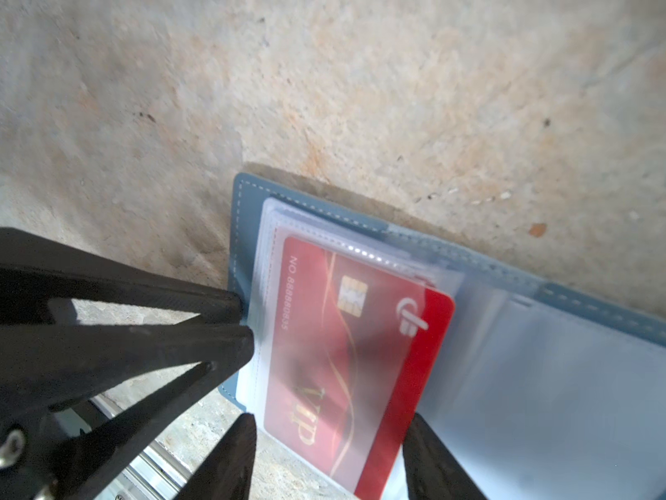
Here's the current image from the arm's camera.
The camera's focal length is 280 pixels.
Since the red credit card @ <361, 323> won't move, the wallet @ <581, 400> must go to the left in the image to meet it.
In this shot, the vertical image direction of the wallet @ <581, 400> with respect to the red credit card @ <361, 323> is down.
